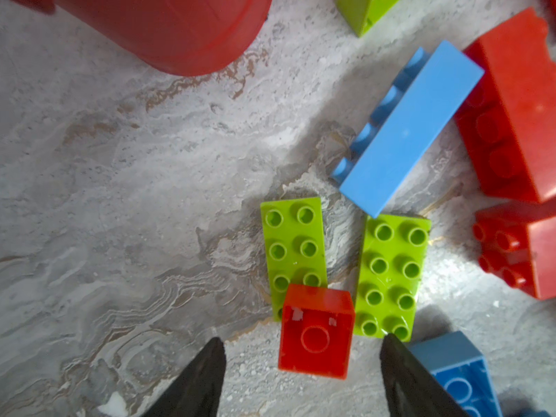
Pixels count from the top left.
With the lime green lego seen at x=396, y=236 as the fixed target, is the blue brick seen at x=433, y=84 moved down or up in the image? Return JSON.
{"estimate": "down"}
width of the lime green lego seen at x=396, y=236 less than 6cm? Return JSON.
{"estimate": true}
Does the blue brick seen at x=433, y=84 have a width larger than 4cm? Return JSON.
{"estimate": false}
